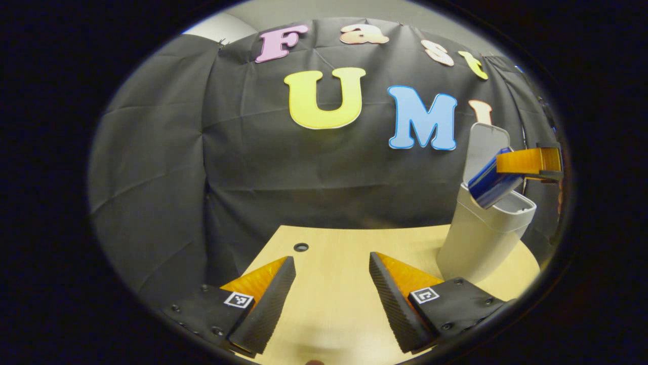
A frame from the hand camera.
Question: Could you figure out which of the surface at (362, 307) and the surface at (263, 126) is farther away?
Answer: The surface at (263, 126).

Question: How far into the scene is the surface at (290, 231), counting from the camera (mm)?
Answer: 700 millimetres.

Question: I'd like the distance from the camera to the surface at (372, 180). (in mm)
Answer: 689 millimetres.

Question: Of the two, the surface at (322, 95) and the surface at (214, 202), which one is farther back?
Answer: The surface at (214, 202).

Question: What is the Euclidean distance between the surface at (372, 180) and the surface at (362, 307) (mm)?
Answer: 559 millimetres.

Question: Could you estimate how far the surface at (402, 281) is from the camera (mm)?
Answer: 84 millimetres.

